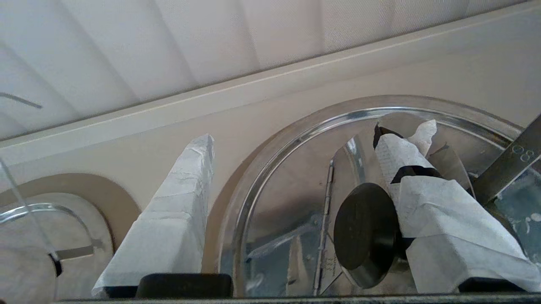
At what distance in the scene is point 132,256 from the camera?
0.212 ft

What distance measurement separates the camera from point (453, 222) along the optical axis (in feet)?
0.231

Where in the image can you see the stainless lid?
(292,203)
